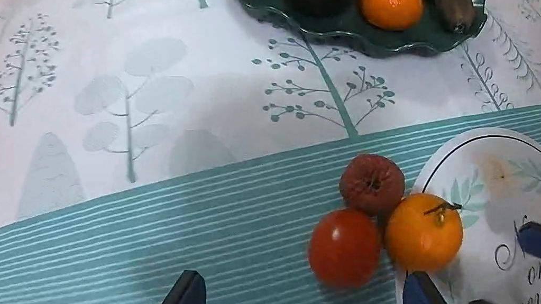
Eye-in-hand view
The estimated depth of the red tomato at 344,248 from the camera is 13.6 cm.
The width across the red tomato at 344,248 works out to 3.2 cm.
